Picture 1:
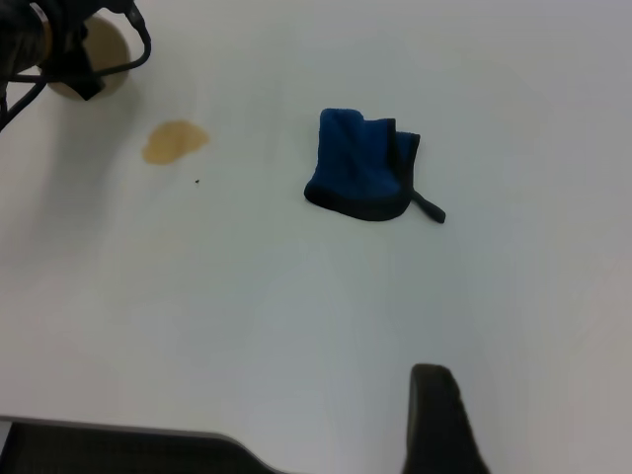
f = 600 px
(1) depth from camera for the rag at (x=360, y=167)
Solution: about 581 mm
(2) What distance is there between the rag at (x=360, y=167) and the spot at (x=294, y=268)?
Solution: about 121 mm
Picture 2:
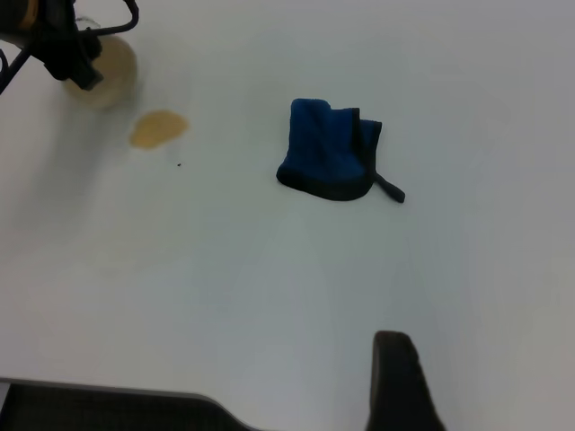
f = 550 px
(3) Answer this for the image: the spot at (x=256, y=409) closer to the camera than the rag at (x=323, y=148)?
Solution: yep
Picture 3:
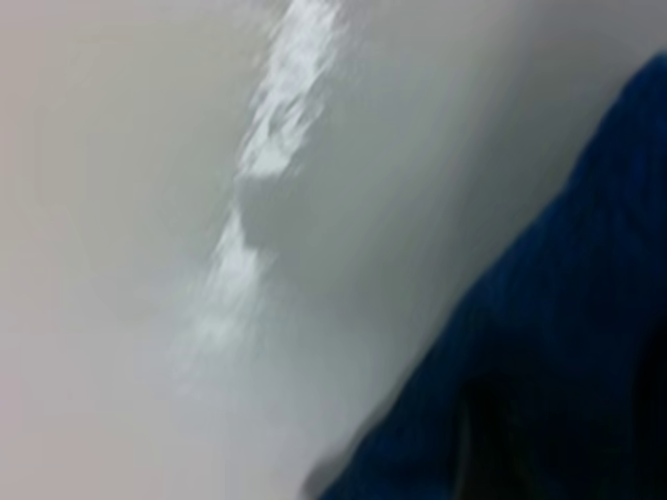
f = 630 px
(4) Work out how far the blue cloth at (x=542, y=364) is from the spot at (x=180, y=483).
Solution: about 90 mm
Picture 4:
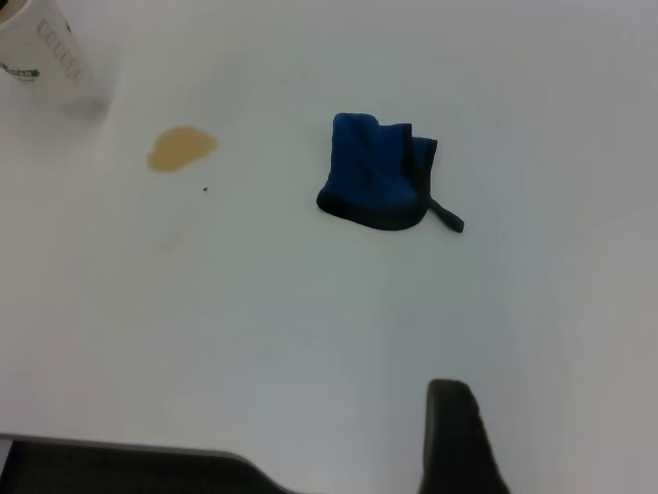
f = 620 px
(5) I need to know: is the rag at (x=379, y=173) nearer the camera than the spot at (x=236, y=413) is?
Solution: nope
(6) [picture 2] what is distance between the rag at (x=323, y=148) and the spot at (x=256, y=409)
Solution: about 272 mm
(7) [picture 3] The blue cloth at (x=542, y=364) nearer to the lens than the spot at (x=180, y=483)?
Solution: yep
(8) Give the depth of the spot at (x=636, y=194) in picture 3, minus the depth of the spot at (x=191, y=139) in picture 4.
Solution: -510 mm
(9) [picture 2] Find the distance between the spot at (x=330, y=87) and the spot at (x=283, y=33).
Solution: about 110 mm
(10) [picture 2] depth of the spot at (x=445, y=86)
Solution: about 640 mm
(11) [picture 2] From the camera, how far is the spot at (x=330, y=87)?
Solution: about 647 mm
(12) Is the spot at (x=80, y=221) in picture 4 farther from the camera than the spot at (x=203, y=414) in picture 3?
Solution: yep
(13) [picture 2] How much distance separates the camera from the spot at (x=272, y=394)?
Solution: about 466 mm
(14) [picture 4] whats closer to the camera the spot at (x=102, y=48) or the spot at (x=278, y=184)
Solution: the spot at (x=278, y=184)
